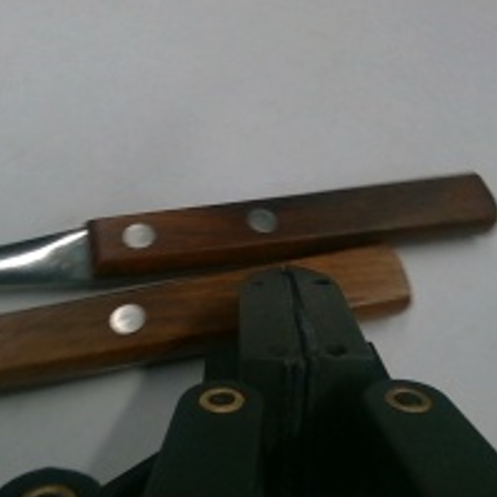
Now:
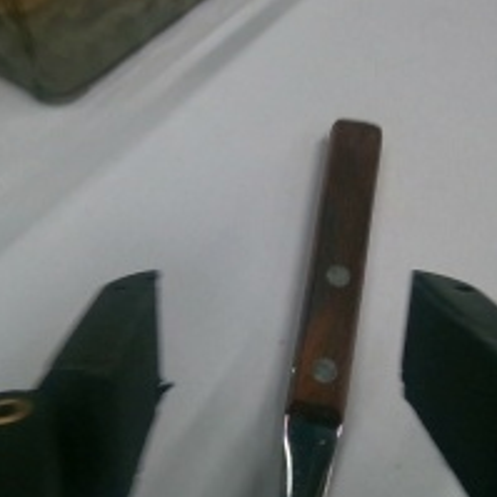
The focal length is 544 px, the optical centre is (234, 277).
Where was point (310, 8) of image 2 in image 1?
out of view
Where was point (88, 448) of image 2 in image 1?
on the gripper
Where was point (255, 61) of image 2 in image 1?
out of view
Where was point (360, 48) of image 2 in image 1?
out of view
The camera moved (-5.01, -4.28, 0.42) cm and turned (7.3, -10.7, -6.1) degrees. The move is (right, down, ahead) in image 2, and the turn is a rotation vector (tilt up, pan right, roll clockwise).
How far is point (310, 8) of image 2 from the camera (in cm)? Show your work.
Same point in image 1: out of view, so can't triangulate
Depth by eye ≈ 21.9 cm
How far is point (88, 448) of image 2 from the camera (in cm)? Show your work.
Same point in image 1: it moves with the camera, so can't triangulate
Depth by eye ≈ 6.9 cm
